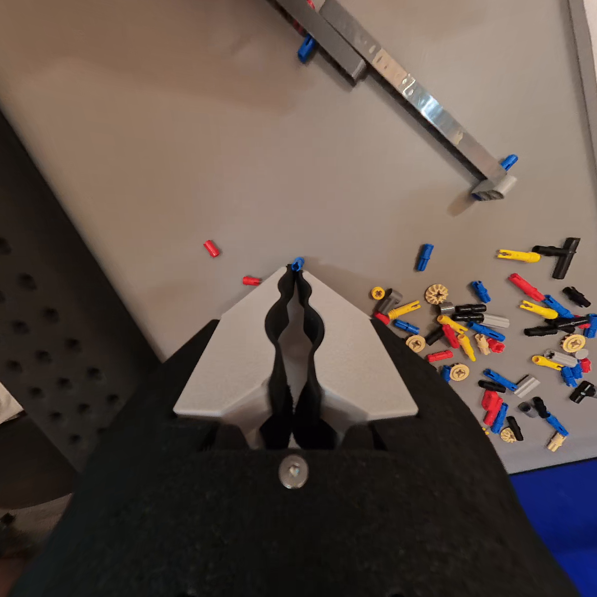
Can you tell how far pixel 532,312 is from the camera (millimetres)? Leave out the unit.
157
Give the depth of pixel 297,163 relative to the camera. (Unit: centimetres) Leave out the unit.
13.6
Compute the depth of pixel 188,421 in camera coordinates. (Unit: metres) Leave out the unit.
0.063
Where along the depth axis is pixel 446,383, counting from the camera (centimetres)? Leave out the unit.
7.1
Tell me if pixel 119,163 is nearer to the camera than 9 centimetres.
nope
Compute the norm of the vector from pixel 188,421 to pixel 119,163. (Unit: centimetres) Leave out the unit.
14.9
